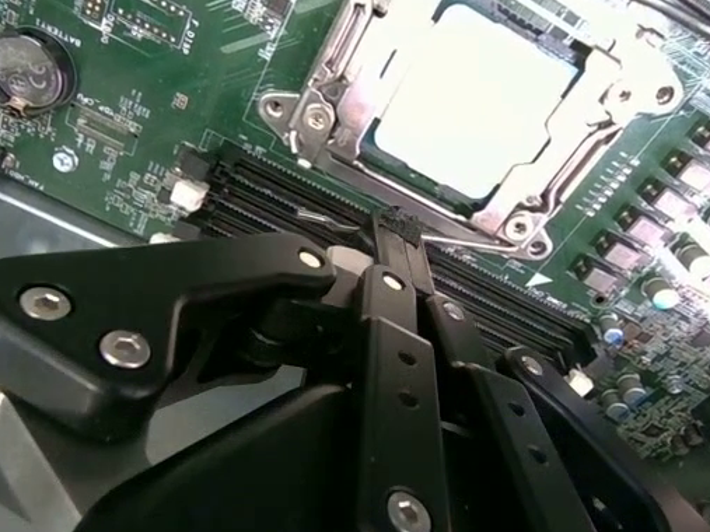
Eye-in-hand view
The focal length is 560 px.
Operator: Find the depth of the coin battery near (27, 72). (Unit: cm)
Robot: 15.4 centimeters
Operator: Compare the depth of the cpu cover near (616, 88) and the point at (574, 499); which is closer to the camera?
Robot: the point at (574, 499)
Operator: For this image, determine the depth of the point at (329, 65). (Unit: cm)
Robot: 14.9 centimeters
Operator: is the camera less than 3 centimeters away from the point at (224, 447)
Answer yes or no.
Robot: no
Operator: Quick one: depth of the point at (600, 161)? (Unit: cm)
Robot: 16.6 centimeters
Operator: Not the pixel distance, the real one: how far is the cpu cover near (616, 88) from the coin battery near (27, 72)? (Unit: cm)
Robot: 16.2 centimeters
